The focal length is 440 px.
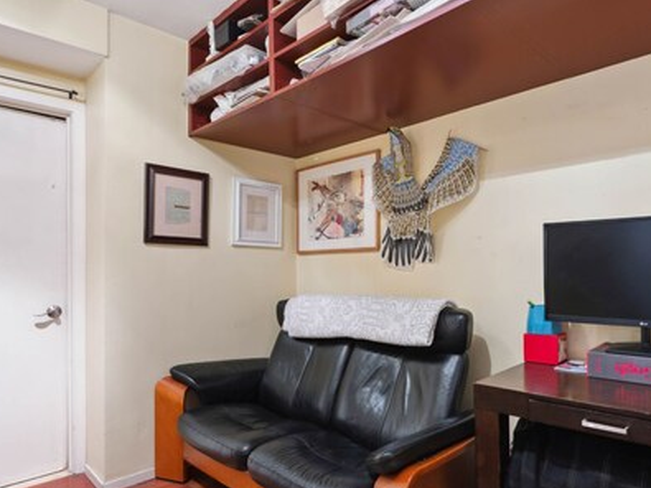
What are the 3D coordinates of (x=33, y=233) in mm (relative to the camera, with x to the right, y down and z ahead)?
(-1604, -47, 2586)

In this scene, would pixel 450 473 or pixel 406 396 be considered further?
pixel 406 396

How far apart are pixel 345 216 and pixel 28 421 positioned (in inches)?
83.7

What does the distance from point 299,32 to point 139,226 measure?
1.35m

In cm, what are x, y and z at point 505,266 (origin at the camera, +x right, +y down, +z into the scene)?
(84, 11, 199)

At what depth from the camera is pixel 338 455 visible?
1753mm

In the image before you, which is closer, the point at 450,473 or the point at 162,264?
the point at 450,473

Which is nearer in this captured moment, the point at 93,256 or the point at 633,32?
the point at 633,32

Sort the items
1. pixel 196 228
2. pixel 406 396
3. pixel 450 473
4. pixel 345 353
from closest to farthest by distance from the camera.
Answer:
pixel 450 473 → pixel 406 396 → pixel 345 353 → pixel 196 228

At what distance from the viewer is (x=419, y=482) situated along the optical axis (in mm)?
1350

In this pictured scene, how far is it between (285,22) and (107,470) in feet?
7.94

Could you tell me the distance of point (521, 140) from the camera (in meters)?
1.97

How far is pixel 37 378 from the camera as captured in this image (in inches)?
101

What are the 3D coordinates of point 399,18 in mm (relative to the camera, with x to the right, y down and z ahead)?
(264, -773, 1564)

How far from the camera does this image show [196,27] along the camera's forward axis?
2.67 m

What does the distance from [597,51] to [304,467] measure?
1.89 meters

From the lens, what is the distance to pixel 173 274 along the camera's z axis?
2646 mm

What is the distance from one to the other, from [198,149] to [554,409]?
2.39m

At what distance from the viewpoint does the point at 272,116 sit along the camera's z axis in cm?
237

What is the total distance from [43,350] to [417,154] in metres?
2.37

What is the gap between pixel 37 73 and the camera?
2.63 m

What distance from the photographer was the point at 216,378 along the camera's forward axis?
2419 millimetres

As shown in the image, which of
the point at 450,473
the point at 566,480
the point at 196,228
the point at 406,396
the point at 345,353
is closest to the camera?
the point at 566,480
